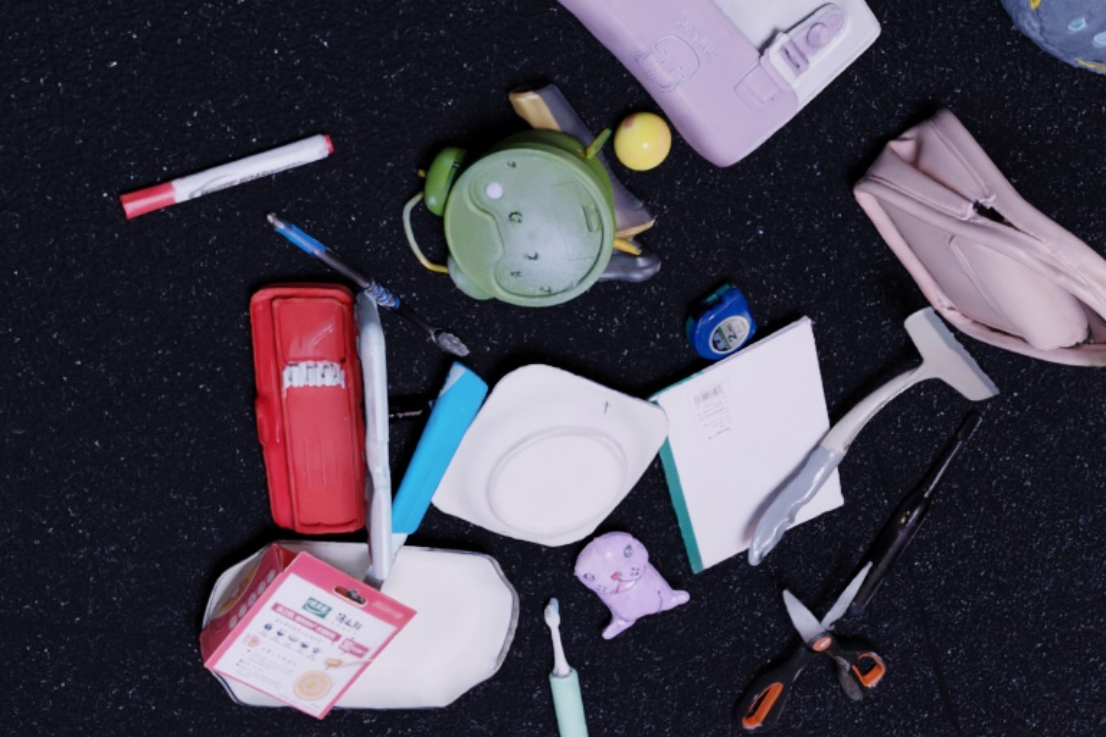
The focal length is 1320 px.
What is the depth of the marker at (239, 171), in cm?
88.3
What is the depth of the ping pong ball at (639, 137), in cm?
93.9
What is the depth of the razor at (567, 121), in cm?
93.9
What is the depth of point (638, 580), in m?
1.119
